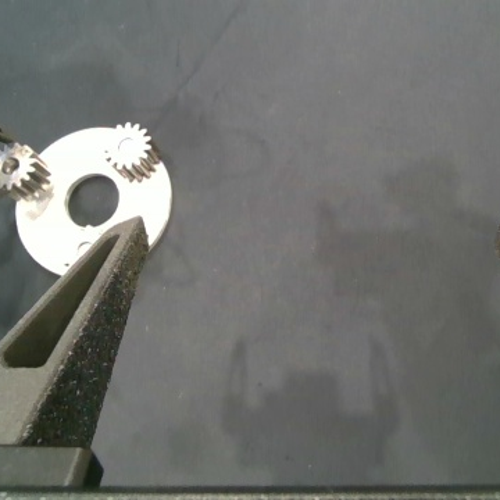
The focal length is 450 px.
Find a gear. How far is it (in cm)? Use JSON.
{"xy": [132, 154], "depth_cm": 39.2}
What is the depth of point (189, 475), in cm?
34.2
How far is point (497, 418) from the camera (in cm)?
33.9
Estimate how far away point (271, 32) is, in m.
0.430
